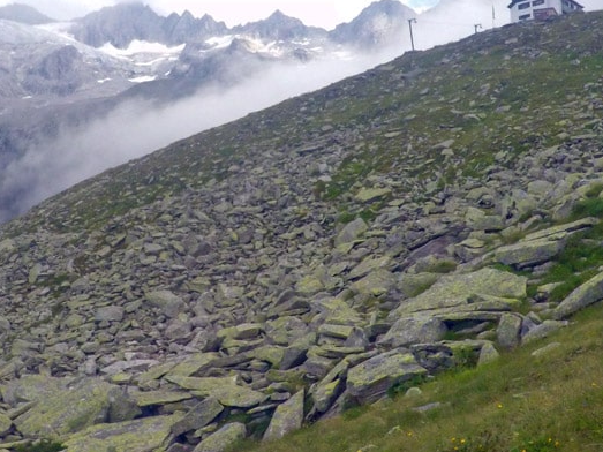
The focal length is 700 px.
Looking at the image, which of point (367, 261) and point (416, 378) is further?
point (367, 261)

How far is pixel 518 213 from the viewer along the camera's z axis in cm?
3210

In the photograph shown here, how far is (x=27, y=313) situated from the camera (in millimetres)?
40594

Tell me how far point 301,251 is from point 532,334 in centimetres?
1978

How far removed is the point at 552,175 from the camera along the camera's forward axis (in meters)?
36.2

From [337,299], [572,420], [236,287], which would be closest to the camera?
[572,420]

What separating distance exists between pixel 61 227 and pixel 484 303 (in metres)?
41.5

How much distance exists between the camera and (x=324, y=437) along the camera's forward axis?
748 inches

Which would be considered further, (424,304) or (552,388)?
(424,304)

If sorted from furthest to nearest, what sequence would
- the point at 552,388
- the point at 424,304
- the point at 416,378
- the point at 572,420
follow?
1. the point at 424,304
2. the point at 416,378
3. the point at 552,388
4. the point at 572,420

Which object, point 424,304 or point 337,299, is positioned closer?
point 424,304

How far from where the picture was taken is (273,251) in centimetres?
4032

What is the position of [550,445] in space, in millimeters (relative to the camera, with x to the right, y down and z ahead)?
(3971, 3480, 12265)

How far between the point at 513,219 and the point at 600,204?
162 inches

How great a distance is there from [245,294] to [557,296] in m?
16.9

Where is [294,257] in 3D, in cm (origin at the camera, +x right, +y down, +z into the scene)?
(-48, 160, 3830)

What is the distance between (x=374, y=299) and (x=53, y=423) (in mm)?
13140

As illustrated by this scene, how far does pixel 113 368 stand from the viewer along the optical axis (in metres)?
31.3

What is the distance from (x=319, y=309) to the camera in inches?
1180

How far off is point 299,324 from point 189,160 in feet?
128

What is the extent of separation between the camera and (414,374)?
20.8 m

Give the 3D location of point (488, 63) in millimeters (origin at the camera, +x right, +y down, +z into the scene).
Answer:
(18839, -16651, 71559)

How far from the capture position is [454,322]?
75.7 ft
